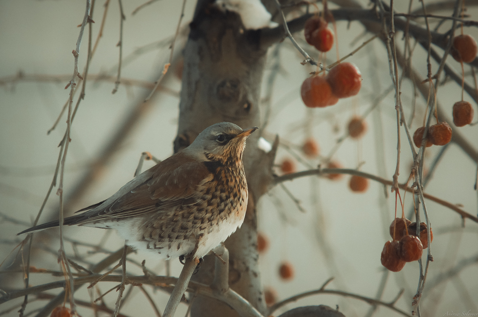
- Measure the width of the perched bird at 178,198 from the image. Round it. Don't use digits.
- Four inches
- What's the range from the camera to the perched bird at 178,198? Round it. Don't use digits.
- Nineteen inches
